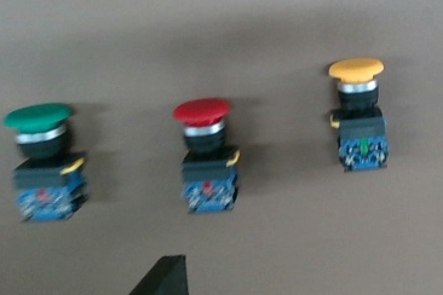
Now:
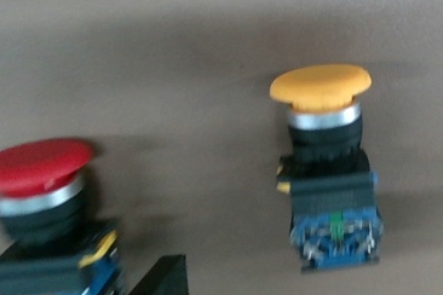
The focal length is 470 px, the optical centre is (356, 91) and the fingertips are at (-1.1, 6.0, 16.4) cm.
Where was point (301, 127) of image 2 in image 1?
[345, 91]
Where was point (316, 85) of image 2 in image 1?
[355, 68]
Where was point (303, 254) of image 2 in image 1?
[345, 162]
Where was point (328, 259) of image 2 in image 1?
[359, 165]
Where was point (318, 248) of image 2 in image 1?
[353, 159]
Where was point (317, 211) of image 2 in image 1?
[353, 137]
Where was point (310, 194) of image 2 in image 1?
[350, 128]
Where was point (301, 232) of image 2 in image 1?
[344, 150]
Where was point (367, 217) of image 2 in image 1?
[380, 142]
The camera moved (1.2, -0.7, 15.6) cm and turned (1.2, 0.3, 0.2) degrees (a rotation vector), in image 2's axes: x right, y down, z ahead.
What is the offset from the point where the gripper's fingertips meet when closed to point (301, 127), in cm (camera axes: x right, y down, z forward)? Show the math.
In image 1: (345, 91)
Lens distortion: small
Corrected for the turn = (345, 91) rotated by (-1.2, -0.3, -0.2) degrees = (343, 101)
Parallax in x = 343 − 301 = 42 px
Pixels from centre = 343 − 356 = -13 px
Depth = (focal length × move right − pixels from centre × move ahead) / parallax = (470 × 1.2 − (-13) × 15.6) / 42 = (564 − (-202.8)) / 42 = 766.8 / 42 = 18.3 cm
Right of the camera = (x − centre x) × depth / focal length = (301 − 356) × 18.3 / 470 = -2.1 cm
Down from the camera = (y − centre y) × depth / focal length = (127 − 91) × 18.3 / 470 = 1.4 cm
Offset = (right, down, depth) − fingertips = (-2.1, 1.4, 18.3) − (-1.1, 6.0, 16.4) = (-1.0, -4.6, 1.9) cm
Would the fingertips close on that exact spot? no
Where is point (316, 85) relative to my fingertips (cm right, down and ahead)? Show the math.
In image 1: (355, 68)
Lens distortion: small
Corrected for the turn = (355, 68) rotated by (-1.2, -0.3, -0.2) degrees = (352, 78)
Parallax in x = 352 − 316 = 36 px
Pixels from centre = 352 − 356 = -4 px
Depth = (focal length × move right − pixels from centre × move ahead) / parallax = (470 × 1.2 − (-4) × 15.6) / 36 = (564 − (-62.4)) / 36 = 626.4 / 36 = 17.4 cm
Right of the camera = (x − centre x) × depth / focal length = (316 − 356) × 17.4 / 470 = -1.5 cm
Down from the camera = (y − centre y) × depth / focal length = (85 − 91) × 17.4 / 470 = -0.2 cm
Offset = (right, down, depth) − fingertips = (-1.5, -0.2, 17.4) − (-1.1, 6.0, 16.4) = (-0.4, -6.2, 1.0) cm
Would the fingertips close on that exact spot? no
